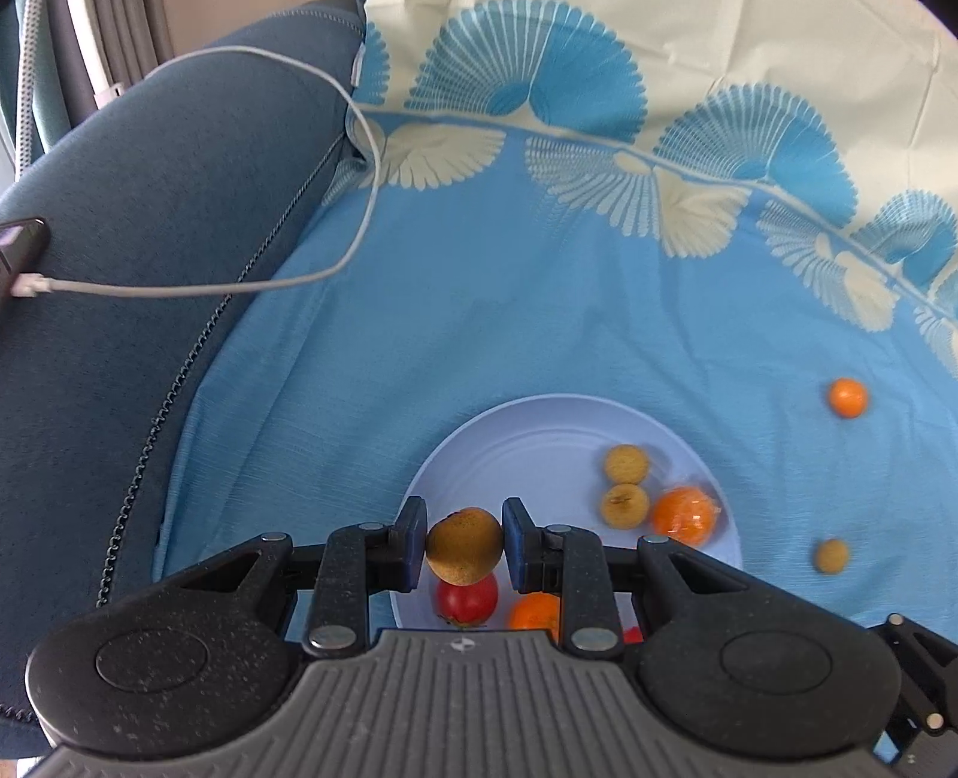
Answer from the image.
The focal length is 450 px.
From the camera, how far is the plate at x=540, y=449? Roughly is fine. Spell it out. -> Twenty-five centimetres.
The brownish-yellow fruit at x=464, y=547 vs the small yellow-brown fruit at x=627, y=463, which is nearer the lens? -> The brownish-yellow fruit.
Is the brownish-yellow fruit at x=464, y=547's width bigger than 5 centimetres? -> No.
